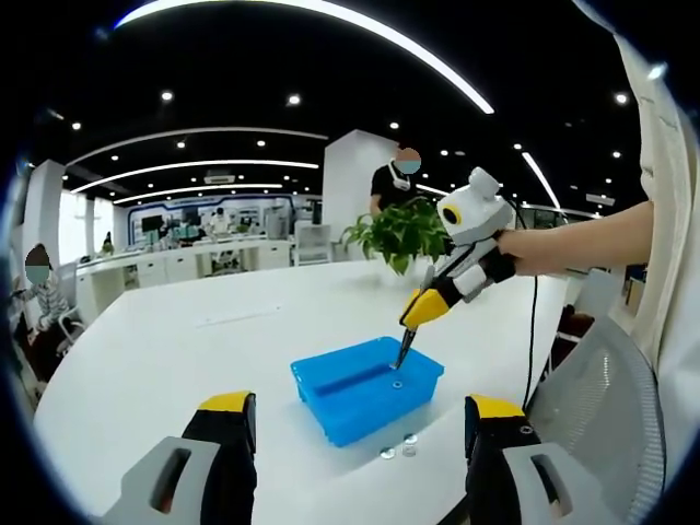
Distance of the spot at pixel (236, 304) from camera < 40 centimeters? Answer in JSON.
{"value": false}

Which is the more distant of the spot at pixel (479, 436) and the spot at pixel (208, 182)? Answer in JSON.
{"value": "spot at pixel (208, 182)"}

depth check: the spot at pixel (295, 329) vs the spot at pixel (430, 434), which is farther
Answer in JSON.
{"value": "spot at pixel (295, 329)"}

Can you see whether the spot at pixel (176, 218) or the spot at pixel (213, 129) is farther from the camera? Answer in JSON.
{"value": "spot at pixel (176, 218)"}

